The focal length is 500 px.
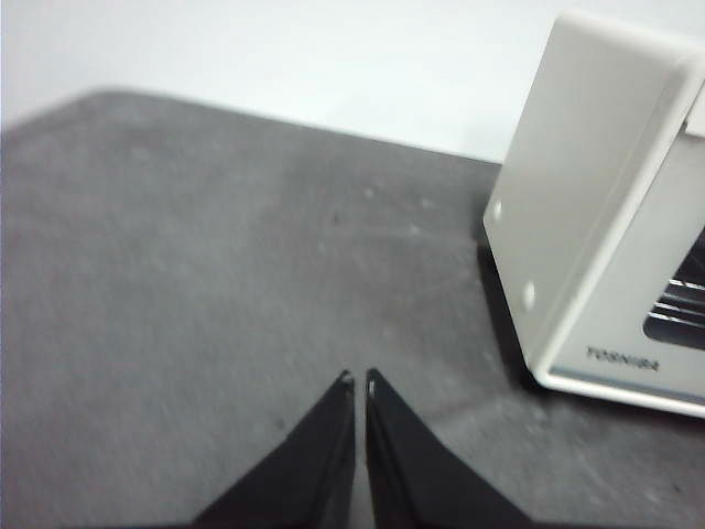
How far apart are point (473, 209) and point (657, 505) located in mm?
347

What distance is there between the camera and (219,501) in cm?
7.1

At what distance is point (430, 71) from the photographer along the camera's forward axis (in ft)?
2.162

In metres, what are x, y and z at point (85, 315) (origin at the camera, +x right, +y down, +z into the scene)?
(-0.166, 0.031, 0.303)

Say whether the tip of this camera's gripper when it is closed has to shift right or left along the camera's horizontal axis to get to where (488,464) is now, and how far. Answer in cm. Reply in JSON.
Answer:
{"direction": "right", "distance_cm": 6.6}

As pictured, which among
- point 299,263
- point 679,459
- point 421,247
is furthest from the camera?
point 421,247

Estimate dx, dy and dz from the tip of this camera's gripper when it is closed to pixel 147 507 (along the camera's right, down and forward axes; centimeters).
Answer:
(-9.2, 7.3, 9.0)

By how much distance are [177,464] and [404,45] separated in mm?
574

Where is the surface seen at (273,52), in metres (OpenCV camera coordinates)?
(-0.114, -0.278, 0.657)

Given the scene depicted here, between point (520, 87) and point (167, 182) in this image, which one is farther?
point (520, 87)

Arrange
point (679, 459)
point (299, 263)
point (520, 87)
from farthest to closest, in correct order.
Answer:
1. point (520, 87)
2. point (299, 263)
3. point (679, 459)

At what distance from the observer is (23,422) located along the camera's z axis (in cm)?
23.6

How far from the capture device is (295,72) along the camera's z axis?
0.668m

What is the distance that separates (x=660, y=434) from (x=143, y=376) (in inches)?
11.96

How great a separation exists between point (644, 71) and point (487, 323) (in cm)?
19.8

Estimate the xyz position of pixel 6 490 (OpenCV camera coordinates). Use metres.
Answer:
(-0.148, 0.094, 0.208)

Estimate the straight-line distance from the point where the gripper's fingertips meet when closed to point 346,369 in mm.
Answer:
185

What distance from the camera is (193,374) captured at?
280 millimetres

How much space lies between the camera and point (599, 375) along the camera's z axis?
11.15 inches

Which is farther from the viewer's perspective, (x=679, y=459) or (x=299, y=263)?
(x=299, y=263)

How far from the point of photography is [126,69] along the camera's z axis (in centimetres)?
67.6

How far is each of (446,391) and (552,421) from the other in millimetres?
64

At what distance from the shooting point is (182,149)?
551 mm

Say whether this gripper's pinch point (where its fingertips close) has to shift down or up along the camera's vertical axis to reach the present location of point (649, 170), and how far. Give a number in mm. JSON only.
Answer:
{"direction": "up", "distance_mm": 71}

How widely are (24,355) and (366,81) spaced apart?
1.740ft

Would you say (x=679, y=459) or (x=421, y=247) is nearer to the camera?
(x=679, y=459)

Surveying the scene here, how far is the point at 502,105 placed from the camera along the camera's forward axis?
2.216 feet
